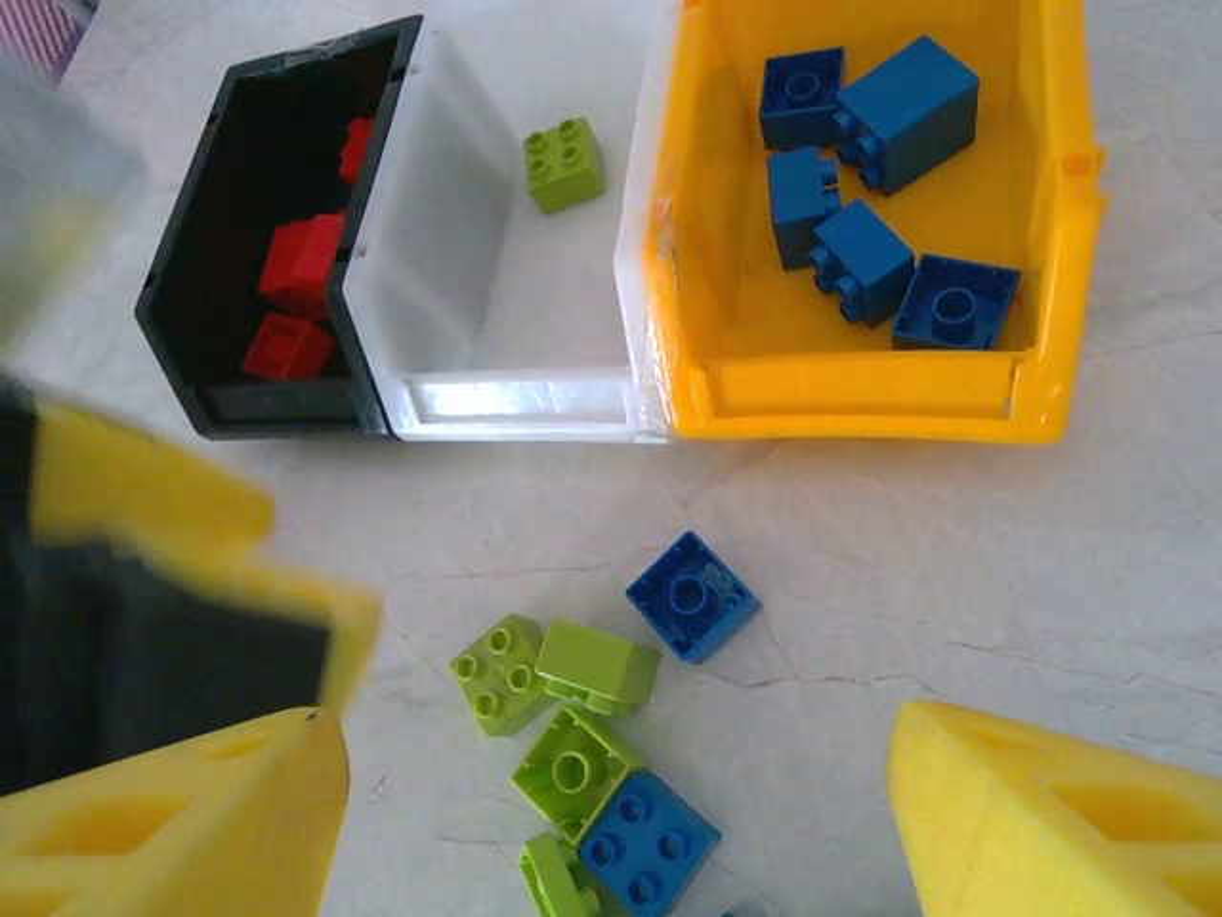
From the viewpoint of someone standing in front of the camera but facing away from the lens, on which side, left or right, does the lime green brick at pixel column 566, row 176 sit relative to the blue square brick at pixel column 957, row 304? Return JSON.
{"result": "left"}
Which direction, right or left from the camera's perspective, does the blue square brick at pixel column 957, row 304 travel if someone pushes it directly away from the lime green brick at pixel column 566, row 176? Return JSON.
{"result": "right"}
